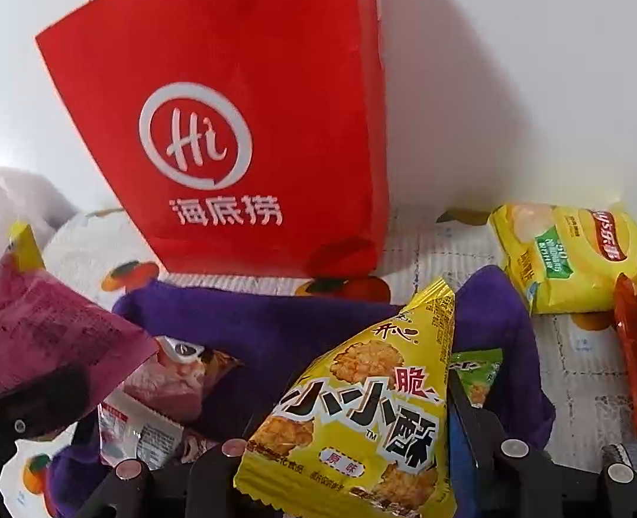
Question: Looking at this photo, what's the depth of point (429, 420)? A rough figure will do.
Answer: 3 inches.

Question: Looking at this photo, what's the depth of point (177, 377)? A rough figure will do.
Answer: 9 inches.

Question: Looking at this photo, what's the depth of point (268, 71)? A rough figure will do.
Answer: 7 inches.

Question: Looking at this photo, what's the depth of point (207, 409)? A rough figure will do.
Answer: 10 inches.

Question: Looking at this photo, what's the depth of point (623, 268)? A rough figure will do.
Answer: 9 inches.

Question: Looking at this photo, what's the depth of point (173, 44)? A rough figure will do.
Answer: 7 inches.

